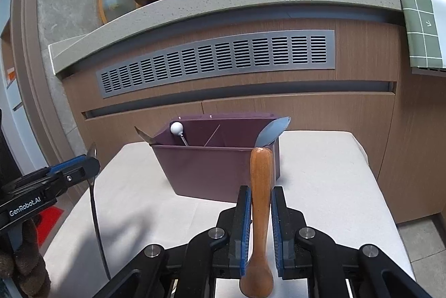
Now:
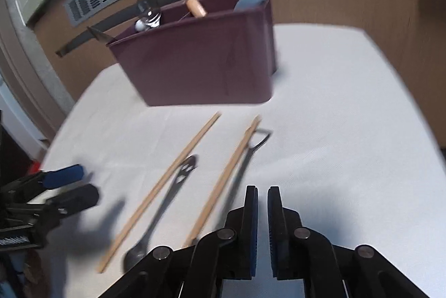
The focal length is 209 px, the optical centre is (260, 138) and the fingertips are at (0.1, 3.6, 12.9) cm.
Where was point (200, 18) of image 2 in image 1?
[230, 149]
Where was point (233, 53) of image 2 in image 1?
[251, 173]
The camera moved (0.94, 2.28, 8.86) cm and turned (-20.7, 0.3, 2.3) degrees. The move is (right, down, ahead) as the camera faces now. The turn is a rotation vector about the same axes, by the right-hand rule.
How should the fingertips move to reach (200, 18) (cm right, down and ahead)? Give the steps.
In image 1: (230, 149)
Lens distortion: too large to triangulate
Depth by eye: about 14.4 cm
Right of the camera: about -4.8 cm
Down from the camera: about -9.7 cm
From the fingertips = (right, down, depth) - fingertips = (-4.8, -9.7, 14.4) - (0.1, 3.6, 12.9) = (-4.9, -13.3, 1.5) cm
Is that point where the fingertips would close? no
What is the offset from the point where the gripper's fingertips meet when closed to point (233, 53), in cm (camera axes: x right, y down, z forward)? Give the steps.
In image 1: (251, 173)
Lens distortion: too large to triangulate
Depth by eye: about 17.1 cm
Right of the camera: about -2.3 cm
Down from the camera: about -7.5 cm
From the fingertips = (right, down, depth) - fingertips = (-2.3, -7.5, 17.1) - (0.1, 3.6, 12.9) = (-2.4, -11.1, 4.2) cm
Is that point where the fingertips would close? no
